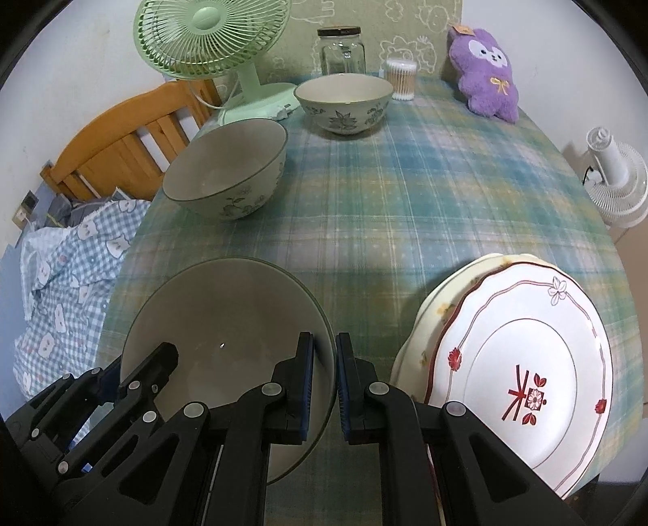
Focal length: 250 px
What distance is there between the surface at column 161, row 357 and the surface at column 471, row 380?
Answer: 19.0 cm
Looking at this photo, what's the depth of the surface at column 349, row 302?
Answer: Approximately 18.9 cm.
Give the depth of the surface at column 471, row 380 relative to the camera.
Answer: Roughly 12.8 cm.
Which is closer: the surface at column 286, row 483, the surface at column 421, row 200?
Answer: Should be the surface at column 286, row 483.
How much distance lies between the surface at column 349, row 302 and the surface at column 223, row 389, point to point?
Answer: 11.1 cm or so.
At what distance from the camera does the surface at column 434, row 346 appear?
Answer: That's 12.4 cm.
30 cm: is the surface at column 161, row 357 farther than that from the camera? Answer yes or no.
Answer: No
